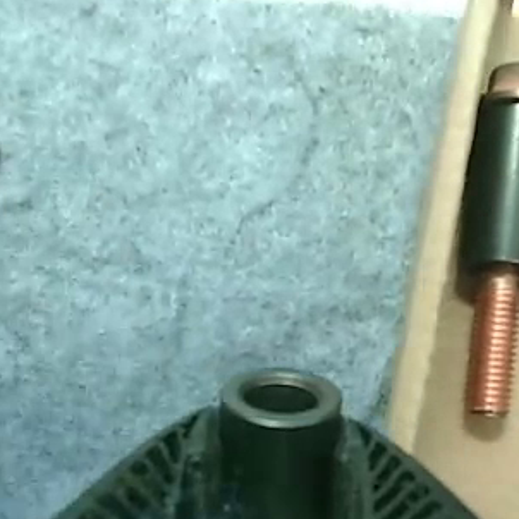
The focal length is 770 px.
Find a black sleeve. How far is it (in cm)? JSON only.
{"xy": [275, 488], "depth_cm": 11.4}
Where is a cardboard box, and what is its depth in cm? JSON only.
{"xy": [442, 207], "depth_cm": 12.6}
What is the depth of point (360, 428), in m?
0.12
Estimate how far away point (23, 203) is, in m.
0.19
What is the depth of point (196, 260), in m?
0.18
